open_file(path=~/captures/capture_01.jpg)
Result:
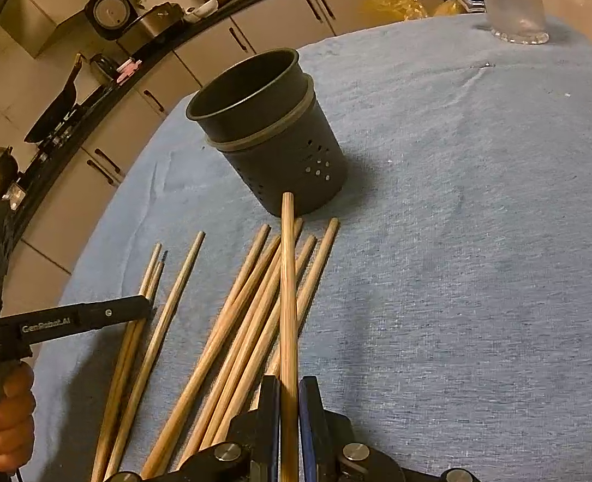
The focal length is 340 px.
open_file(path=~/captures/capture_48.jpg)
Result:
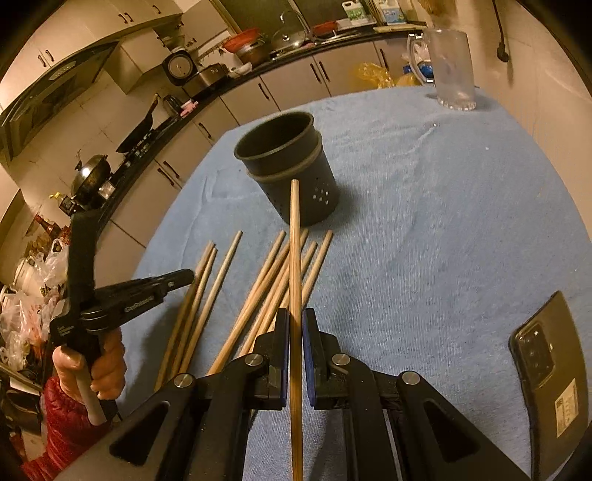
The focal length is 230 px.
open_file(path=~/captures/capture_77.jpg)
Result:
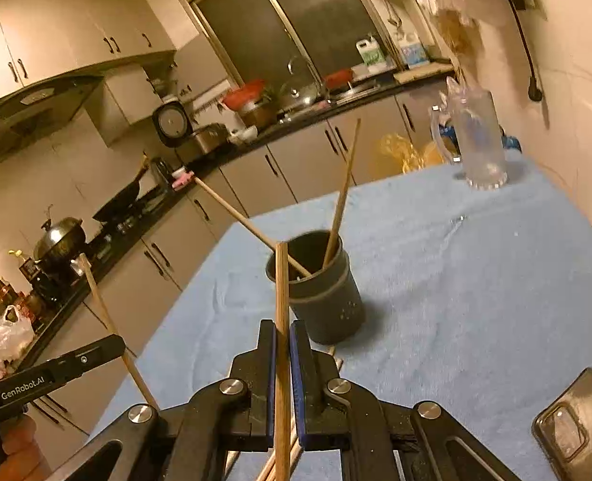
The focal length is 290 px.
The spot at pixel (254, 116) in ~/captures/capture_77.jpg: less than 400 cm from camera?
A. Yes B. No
A. Yes
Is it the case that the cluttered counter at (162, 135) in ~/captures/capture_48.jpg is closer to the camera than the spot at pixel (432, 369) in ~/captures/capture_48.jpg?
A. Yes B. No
B. No
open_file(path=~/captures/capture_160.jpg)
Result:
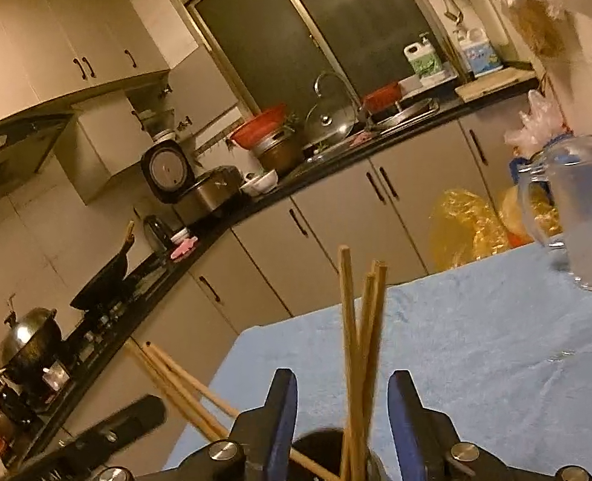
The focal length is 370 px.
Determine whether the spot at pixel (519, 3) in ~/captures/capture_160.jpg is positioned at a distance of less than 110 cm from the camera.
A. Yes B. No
A. Yes
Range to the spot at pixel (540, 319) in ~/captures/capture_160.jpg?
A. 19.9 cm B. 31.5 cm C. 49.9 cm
B. 31.5 cm
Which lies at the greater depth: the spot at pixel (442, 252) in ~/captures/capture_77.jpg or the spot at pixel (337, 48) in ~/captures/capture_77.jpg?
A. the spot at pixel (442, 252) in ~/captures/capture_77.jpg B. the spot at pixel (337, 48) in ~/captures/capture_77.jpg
B. the spot at pixel (337, 48) in ~/captures/capture_77.jpg
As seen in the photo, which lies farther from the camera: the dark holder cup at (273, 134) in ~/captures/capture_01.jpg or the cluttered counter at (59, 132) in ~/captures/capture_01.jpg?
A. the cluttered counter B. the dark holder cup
A. the cluttered counter
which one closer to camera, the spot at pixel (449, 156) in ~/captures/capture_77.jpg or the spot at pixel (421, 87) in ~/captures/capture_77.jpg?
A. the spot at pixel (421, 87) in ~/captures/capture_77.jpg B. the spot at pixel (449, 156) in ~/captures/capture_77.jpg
B. the spot at pixel (449, 156) in ~/captures/capture_77.jpg
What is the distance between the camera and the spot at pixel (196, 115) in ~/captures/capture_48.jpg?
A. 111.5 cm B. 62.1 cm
A. 111.5 cm
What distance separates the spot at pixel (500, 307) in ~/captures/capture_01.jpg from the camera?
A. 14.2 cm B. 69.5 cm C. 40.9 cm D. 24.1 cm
A. 14.2 cm
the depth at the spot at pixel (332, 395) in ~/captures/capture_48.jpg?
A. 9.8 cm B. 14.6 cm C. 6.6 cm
C. 6.6 cm
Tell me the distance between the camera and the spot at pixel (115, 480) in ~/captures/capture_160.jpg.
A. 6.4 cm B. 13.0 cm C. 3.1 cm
A. 6.4 cm
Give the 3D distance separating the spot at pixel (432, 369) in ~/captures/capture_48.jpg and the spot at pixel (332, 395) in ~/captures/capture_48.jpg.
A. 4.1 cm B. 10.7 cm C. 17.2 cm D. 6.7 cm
B. 10.7 cm
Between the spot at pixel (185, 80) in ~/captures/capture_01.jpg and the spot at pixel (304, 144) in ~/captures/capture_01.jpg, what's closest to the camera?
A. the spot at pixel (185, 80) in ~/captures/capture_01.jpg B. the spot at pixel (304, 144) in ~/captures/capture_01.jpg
B. the spot at pixel (304, 144) in ~/captures/capture_01.jpg
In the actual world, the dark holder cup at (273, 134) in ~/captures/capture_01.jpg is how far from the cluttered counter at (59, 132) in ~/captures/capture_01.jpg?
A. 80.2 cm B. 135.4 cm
B. 135.4 cm
